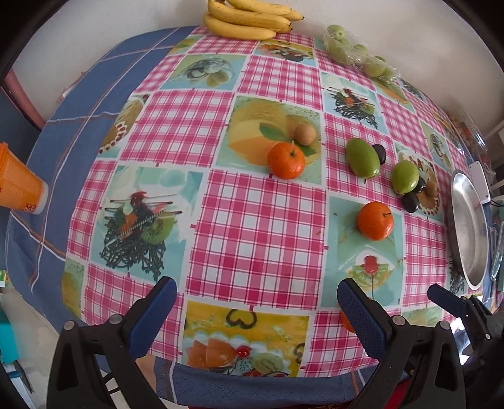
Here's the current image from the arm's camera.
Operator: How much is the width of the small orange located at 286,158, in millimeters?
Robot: My estimate is 36 millimeters.
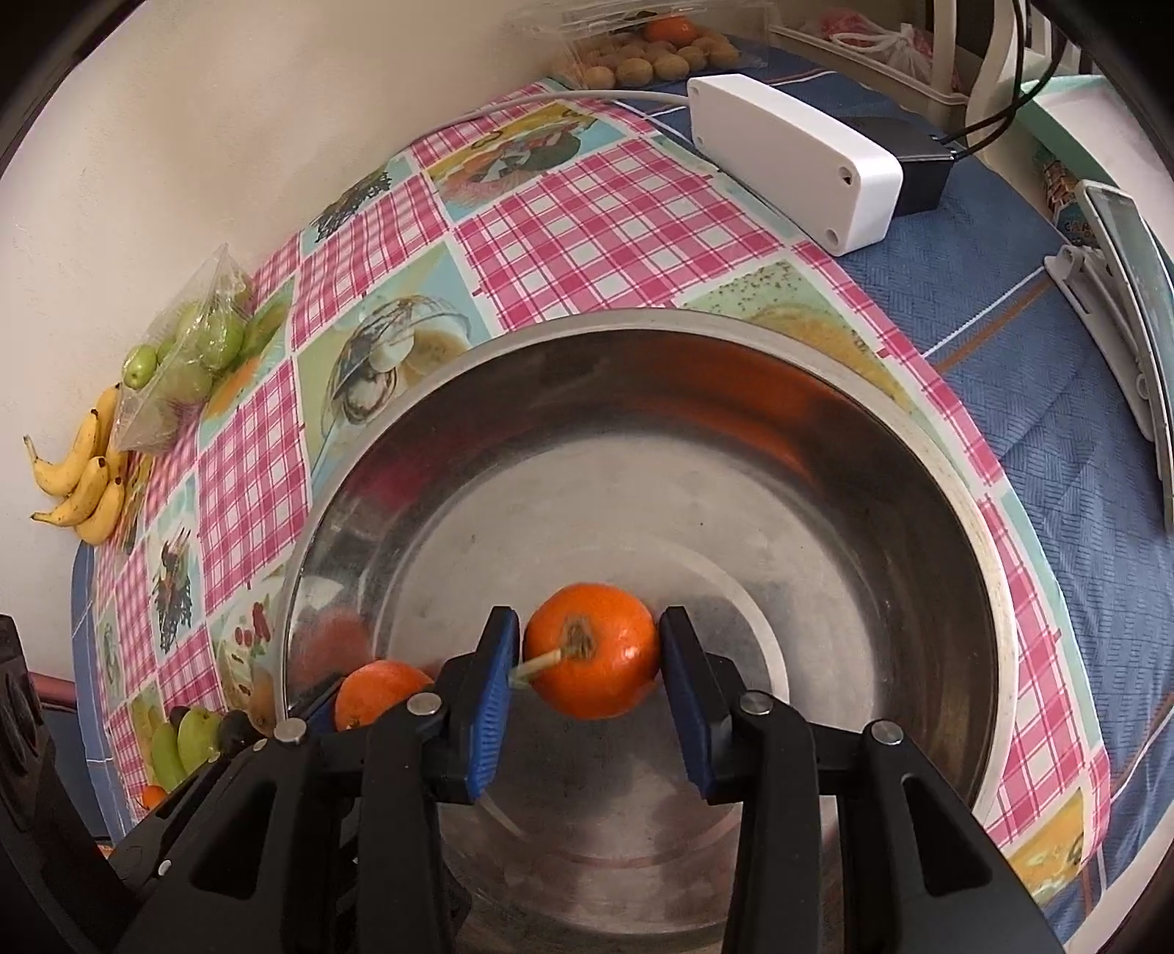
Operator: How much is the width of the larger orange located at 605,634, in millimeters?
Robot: My estimate is 34 millimeters.
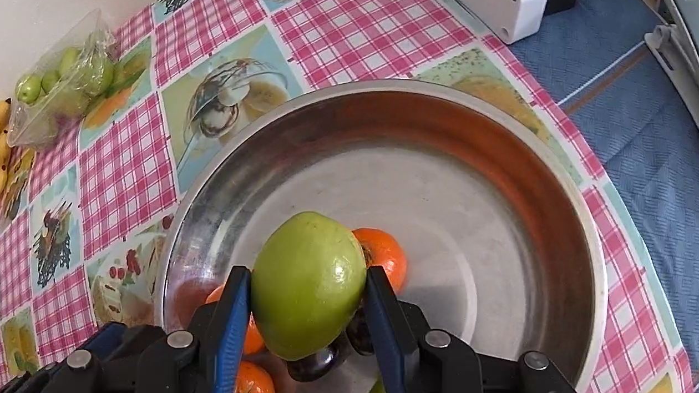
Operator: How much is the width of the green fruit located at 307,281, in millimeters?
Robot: My estimate is 37 millimeters.
